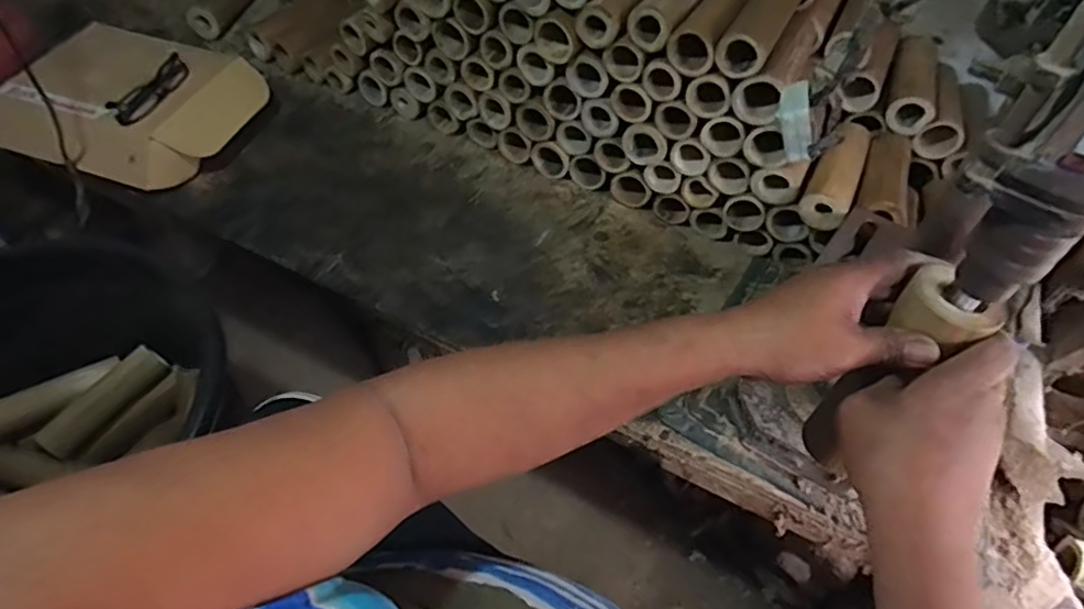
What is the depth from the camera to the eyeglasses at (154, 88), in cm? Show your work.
Opposite edges: (115, 118), (186, 64)
Actual size across the view ≈ 12.4 cm
Size in the image = √((186 − 115)² + (118 − 64)²) = 89 px
Focal length ≈ 630 px
Distance from the camera = focal length × actual size ÷ size in the image = 630 × 12.4 ÷ 89 = 87.8 cm
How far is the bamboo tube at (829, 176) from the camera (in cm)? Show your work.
Opposite edges: (860, 125), (813, 228)
Actual size across the view ≈ 14.0 cm
Size in the image = √((860 − 813)² + (228 − 125)²) = 113 px
Distance from the camera = focal length × actual size ÷ size in the image = 630 × 14.0 ÷ 113 = 78.1 cm
